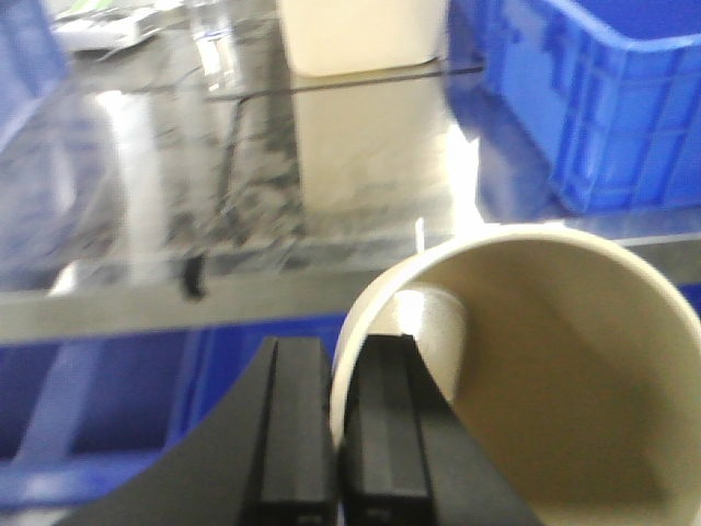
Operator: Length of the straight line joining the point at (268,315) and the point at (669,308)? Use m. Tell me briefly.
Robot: Straight line: 0.380 m.
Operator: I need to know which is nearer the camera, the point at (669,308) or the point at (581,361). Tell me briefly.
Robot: The point at (669,308).
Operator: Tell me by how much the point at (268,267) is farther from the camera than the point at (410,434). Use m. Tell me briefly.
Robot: Close to 0.399 m.
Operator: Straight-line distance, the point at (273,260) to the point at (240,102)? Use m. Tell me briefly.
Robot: I'd say 0.334 m.
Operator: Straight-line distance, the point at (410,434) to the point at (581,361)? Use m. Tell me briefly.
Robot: Just about 0.081 m.
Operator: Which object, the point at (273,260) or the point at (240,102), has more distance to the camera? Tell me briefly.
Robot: The point at (240,102) is further.
